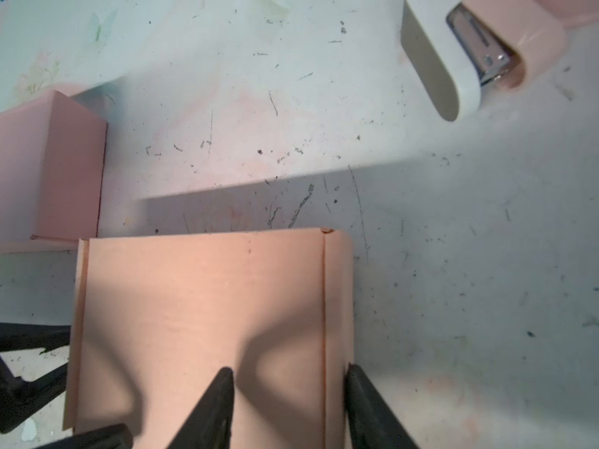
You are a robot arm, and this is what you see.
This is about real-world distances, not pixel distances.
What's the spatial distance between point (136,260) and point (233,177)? 3.0 in.
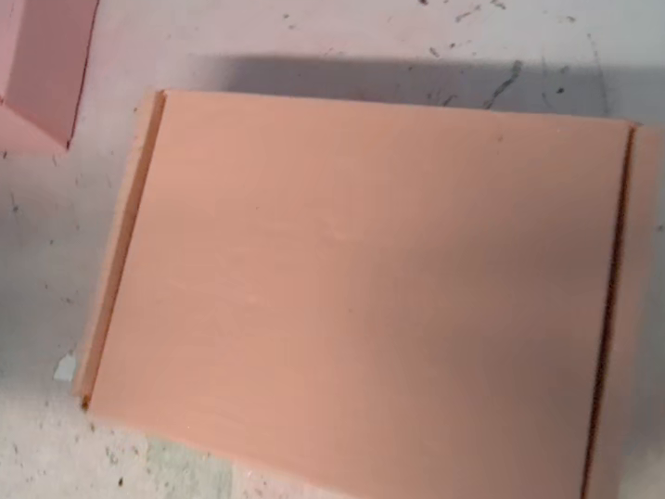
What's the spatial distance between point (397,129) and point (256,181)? 1.8 in.
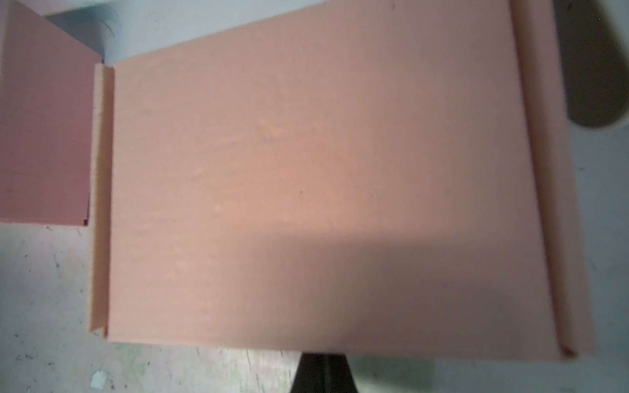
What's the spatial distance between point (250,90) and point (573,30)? 4.6 in.
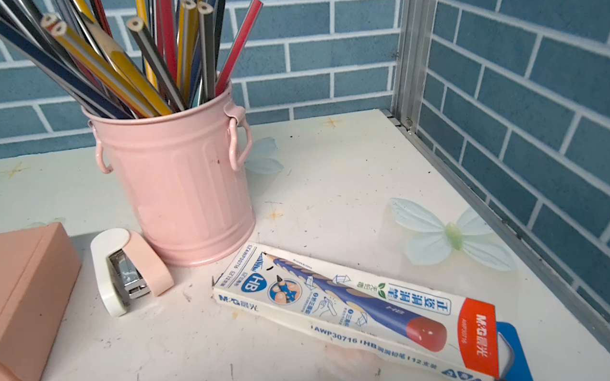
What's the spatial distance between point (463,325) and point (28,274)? 10.8 in.
